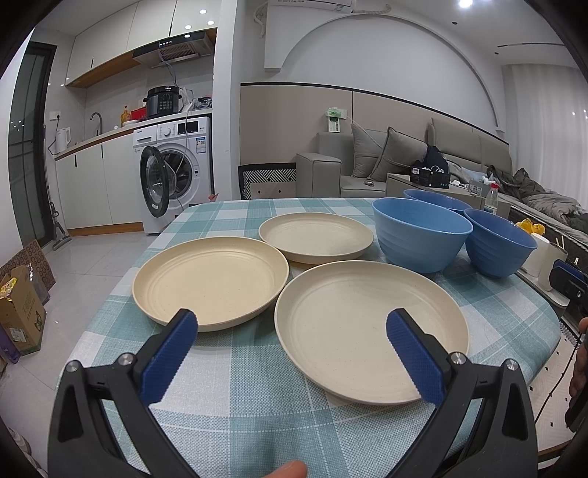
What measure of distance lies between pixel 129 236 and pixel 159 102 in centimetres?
110.9

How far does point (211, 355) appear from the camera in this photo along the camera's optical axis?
177 mm

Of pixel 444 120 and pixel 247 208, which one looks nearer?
pixel 247 208

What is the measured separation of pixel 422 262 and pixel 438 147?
7.712 feet

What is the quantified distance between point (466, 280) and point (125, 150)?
207.1cm

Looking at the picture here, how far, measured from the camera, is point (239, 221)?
0.498 metres

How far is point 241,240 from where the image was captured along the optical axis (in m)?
0.345

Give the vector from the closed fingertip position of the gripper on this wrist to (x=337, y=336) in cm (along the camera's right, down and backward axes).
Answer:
(4.2, 5.1, -6.6)

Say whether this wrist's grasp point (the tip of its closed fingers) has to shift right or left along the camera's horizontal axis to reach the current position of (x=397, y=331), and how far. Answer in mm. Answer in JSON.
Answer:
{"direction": "right", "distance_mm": 51}

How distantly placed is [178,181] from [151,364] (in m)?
1.626

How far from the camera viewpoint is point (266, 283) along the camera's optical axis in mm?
274

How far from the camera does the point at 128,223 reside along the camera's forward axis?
5.207 feet

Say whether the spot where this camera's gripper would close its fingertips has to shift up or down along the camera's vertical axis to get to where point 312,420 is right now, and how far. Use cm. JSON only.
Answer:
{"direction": "down", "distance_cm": 9.1}

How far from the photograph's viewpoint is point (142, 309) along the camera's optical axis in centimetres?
18.1

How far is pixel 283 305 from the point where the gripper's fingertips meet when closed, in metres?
0.087

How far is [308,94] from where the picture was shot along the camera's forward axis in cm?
173.3

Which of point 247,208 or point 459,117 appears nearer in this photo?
point 247,208

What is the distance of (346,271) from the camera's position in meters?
0.279

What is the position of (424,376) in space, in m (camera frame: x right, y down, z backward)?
(0.051, 0.052, -0.066)

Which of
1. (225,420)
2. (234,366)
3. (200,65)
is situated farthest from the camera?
(200,65)

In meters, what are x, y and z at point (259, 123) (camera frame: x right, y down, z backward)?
(-0.301, -1.094, -1.817)

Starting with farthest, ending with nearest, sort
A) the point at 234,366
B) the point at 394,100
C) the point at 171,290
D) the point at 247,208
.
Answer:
the point at 394,100 → the point at 247,208 → the point at 171,290 → the point at 234,366

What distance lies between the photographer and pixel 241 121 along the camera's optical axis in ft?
5.891

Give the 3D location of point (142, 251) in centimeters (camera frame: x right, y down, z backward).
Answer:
(-105.6, 4.9, -133.3)

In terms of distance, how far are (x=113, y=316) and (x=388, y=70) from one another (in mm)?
2670

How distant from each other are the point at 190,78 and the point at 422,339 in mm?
2415

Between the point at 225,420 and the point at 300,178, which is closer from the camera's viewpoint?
the point at 225,420
